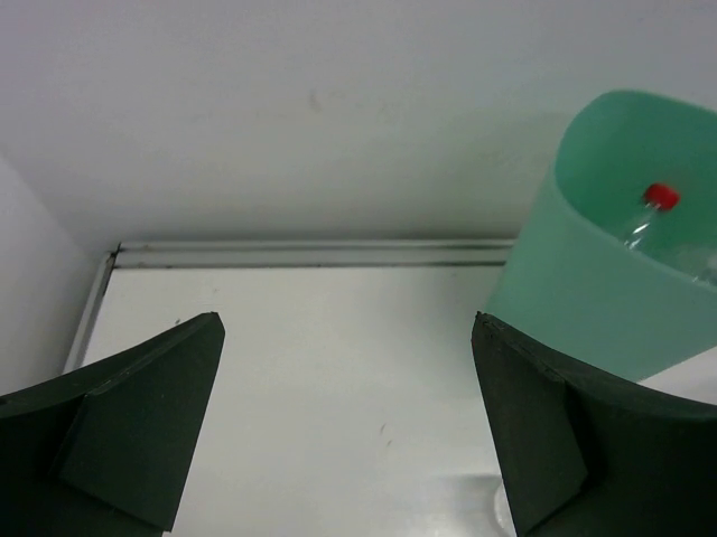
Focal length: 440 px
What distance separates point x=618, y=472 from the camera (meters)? 0.07 meters.
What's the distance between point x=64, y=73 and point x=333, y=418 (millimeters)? 463 millimeters.
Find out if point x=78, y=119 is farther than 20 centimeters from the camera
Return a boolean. True
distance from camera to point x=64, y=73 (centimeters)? 45 centimeters.
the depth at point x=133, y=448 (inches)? 4 inches.
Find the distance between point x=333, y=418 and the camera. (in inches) 19 inches.
